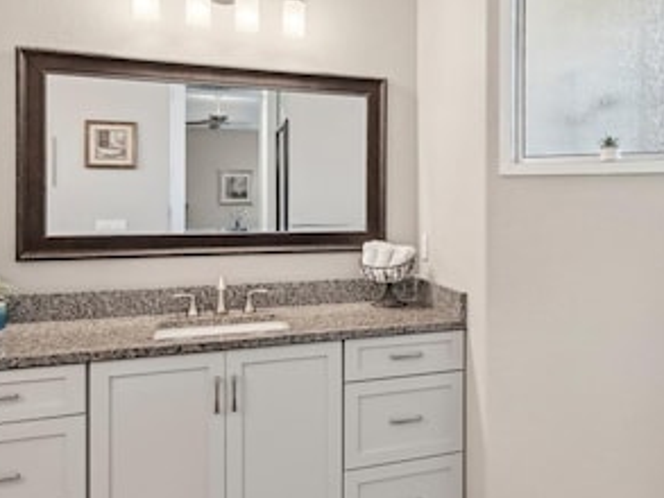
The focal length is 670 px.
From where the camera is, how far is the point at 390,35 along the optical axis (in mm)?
2979

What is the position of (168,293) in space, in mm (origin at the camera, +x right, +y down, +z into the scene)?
(-620, 166, 2814)

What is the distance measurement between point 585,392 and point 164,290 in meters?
1.66

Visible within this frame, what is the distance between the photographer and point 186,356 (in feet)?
7.46

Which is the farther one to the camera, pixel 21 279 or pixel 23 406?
pixel 21 279

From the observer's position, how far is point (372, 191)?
3000 mm

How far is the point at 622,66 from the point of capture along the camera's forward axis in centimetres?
205

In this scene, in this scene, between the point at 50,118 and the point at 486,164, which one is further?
the point at 50,118

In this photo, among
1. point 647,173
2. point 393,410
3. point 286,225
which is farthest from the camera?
point 286,225

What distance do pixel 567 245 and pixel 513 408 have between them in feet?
1.95

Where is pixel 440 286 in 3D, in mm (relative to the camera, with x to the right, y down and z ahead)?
(452, 148, 2699)

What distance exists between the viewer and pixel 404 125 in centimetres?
301

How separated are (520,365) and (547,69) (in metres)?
1.02

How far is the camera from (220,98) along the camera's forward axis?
2.85m

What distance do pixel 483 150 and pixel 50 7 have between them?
1.71 m

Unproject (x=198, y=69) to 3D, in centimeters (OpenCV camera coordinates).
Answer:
(-52, -74, 281)

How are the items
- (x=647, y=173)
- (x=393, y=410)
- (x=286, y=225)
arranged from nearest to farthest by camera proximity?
(x=647, y=173) < (x=393, y=410) < (x=286, y=225)

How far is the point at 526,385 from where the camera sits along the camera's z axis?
2.23 m

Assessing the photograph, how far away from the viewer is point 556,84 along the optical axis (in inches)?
85.8

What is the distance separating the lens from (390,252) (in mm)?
2767

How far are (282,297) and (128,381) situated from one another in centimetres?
82

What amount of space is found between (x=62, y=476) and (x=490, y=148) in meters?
1.67

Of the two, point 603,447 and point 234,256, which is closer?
point 603,447
